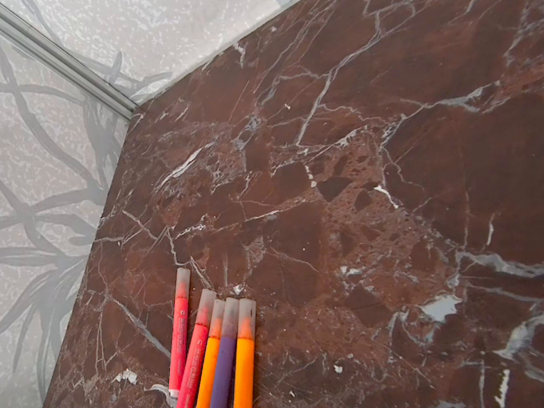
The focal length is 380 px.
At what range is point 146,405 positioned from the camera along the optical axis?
39.5 centimetres

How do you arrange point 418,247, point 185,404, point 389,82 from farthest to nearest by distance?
point 389,82
point 185,404
point 418,247

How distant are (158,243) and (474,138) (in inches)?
13.91

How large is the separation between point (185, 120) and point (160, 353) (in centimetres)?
34.1

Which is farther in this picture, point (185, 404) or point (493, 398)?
point (185, 404)

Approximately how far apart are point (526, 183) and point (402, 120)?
10.1 centimetres

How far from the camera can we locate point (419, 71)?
38.0cm

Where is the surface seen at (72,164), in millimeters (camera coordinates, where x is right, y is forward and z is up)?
(-392, 686, 76)

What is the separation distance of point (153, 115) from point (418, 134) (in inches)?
18.72

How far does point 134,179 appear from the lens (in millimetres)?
632

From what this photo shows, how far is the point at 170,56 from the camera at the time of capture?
68.0cm

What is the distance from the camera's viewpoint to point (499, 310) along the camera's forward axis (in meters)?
0.27

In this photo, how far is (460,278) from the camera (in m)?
0.29

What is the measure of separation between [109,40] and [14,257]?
406 mm

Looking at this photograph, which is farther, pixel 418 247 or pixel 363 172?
pixel 363 172

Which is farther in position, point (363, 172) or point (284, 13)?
point (284, 13)

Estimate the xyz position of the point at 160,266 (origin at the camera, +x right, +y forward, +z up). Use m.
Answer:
(-0.147, 0.483, -0.078)

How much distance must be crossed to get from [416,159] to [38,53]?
664 mm

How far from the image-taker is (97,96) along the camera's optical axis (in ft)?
2.42

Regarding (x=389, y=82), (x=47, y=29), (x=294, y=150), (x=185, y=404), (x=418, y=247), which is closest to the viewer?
(x=418, y=247)

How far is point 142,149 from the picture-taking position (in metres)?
0.66

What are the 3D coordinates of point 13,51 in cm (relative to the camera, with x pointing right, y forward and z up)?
(-47.3, 61.9, 27.2)

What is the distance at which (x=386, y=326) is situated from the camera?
300 mm
